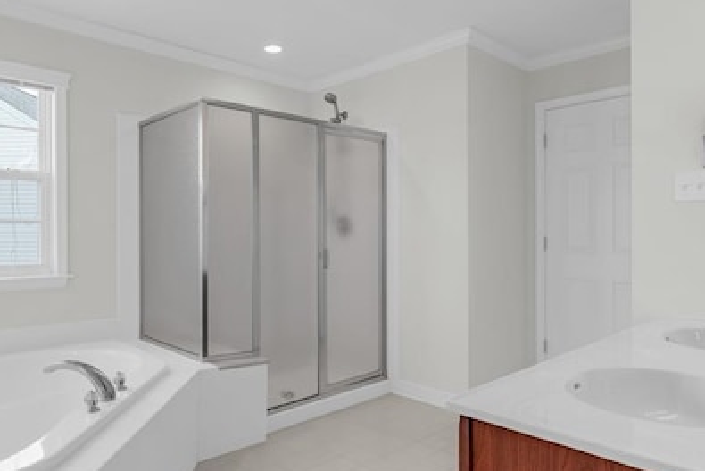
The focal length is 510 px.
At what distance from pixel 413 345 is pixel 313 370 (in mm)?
795

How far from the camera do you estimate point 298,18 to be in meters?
3.10

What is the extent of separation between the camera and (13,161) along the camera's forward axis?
9.15 ft

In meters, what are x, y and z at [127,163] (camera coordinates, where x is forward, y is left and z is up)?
(3.19, 1.47, 0.47)

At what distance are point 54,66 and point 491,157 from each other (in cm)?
288

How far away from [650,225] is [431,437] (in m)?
1.64

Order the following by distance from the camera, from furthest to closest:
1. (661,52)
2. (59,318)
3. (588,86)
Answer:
(588,86)
(59,318)
(661,52)

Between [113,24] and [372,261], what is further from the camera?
[372,261]

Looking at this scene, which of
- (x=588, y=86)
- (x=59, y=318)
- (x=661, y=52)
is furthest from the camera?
(x=588, y=86)

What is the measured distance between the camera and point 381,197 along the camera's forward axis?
3.92 metres

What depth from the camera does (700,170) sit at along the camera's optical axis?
2.10m

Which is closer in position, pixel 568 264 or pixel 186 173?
pixel 186 173

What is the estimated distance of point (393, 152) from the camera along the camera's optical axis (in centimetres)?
387

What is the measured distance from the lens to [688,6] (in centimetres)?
213

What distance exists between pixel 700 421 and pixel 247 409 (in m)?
2.12

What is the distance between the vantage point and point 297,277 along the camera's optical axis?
3.33 m

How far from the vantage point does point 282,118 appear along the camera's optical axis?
10.6ft

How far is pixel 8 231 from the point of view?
277cm

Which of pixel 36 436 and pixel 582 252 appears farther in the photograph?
pixel 582 252

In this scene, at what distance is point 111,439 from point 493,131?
9.94 feet

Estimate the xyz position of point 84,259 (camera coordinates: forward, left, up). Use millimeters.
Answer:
(3009, 1654, -147)

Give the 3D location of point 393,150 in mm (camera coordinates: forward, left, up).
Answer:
(3874, -291, 638)

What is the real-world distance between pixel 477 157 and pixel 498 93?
56 centimetres
